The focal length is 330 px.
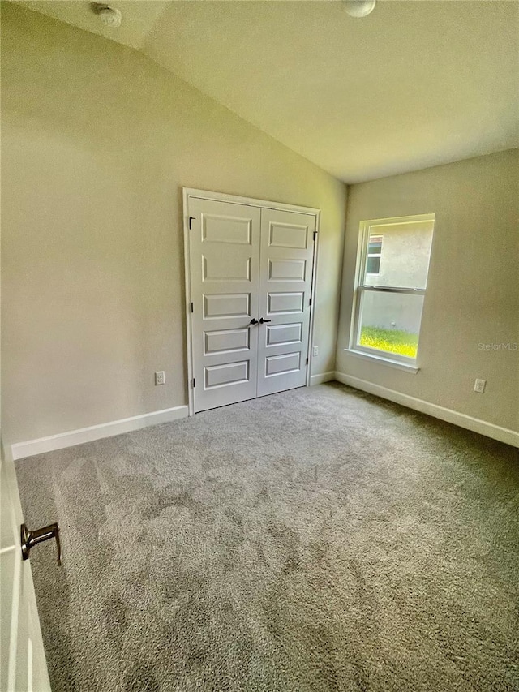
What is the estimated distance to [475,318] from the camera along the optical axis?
2887 mm

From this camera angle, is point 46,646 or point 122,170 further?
point 122,170

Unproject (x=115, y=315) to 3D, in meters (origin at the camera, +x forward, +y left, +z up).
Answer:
(2.64, 1.16, 0.25)

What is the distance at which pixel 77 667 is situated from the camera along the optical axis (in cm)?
119

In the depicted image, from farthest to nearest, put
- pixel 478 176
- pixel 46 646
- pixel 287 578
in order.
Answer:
pixel 478 176 > pixel 287 578 > pixel 46 646

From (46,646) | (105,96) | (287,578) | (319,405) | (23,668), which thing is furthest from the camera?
(319,405)

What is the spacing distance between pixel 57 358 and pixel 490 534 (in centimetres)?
305

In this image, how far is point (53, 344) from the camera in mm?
2439

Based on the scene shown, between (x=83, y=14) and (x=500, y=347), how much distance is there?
152 inches

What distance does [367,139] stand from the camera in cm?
280

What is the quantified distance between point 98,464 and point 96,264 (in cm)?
150

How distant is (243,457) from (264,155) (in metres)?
2.75

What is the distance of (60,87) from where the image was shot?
2.18 m

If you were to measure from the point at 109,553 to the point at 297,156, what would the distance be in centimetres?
360

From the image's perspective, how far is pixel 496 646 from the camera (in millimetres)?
1286

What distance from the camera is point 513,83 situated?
1.96 m

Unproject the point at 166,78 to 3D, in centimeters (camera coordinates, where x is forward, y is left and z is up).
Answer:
(253, 72, 207)

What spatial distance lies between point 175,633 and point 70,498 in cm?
114

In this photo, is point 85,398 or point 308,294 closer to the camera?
point 85,398

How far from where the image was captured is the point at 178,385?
309cm

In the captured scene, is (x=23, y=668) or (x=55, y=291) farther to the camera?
(x=55, y=291)

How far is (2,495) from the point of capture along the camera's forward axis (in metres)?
0.58

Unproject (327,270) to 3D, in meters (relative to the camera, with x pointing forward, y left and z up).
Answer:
(3.92, -0.81, 0.90)
